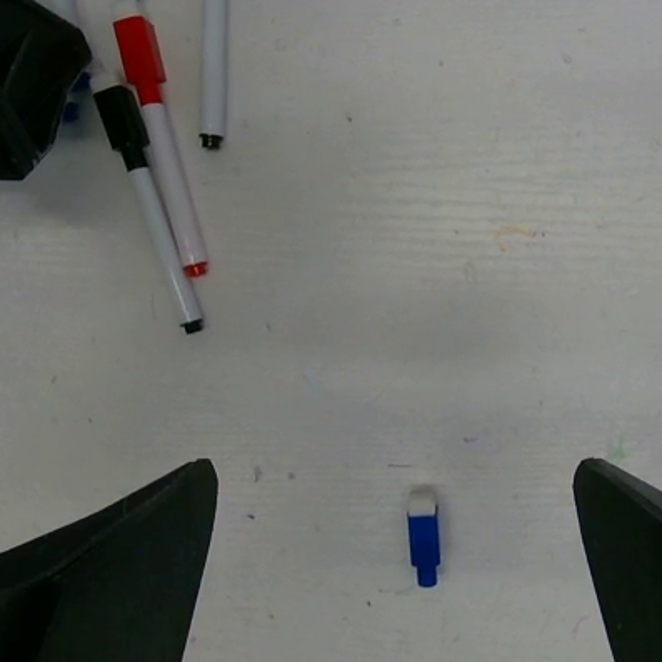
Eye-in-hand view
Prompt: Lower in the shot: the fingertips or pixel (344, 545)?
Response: pixel (344, 545)

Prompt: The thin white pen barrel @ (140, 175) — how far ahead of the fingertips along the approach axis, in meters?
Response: 0.152 meters

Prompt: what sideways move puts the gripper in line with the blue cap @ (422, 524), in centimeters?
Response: right 1.1 centimeters

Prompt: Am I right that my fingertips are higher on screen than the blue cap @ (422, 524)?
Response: yes

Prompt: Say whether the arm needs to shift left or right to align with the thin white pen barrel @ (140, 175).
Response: left

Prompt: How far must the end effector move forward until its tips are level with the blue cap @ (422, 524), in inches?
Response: 1.8 inches

